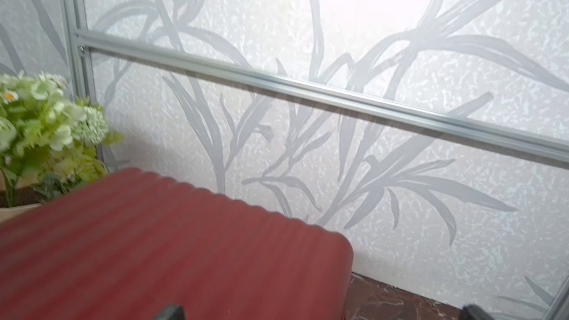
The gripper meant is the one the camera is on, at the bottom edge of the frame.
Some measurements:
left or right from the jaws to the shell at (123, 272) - left
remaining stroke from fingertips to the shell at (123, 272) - 0.135 m
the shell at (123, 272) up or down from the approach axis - down
